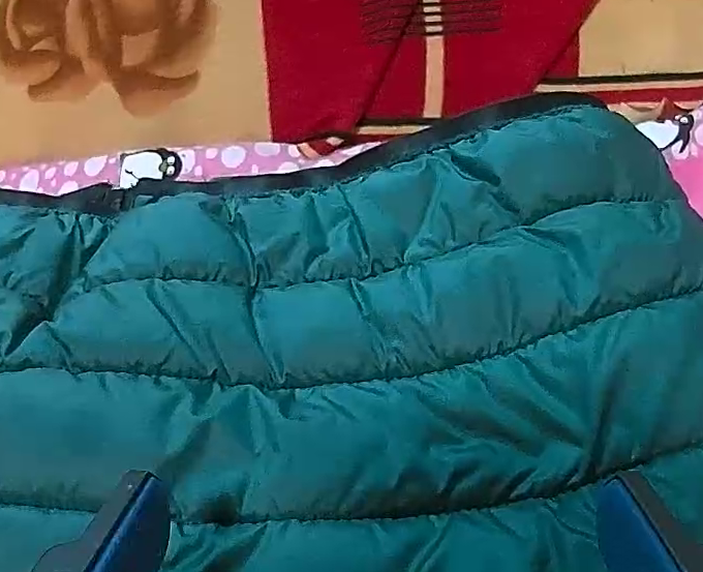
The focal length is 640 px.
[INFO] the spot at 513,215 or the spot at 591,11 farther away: spot at 591,11
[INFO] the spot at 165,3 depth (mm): 437
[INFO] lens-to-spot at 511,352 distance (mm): 173
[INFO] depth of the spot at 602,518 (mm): 111
